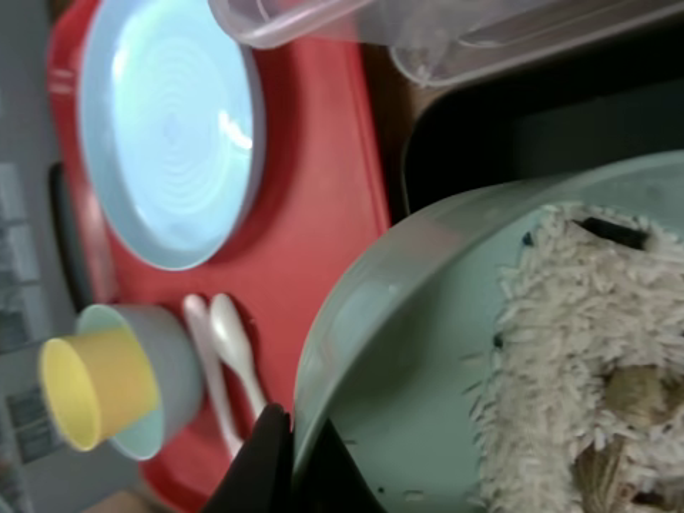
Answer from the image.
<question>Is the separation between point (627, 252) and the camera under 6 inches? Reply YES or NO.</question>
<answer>YES</answer>
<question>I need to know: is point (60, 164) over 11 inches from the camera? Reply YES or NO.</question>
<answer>YES</answer>
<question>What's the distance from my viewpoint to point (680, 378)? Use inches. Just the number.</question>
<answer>4.2</answer>
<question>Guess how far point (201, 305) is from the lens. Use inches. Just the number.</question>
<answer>12.3</answer>
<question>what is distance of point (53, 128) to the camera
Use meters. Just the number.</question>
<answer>0.371</answer>
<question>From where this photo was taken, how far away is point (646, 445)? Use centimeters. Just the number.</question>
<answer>10.8</answer>
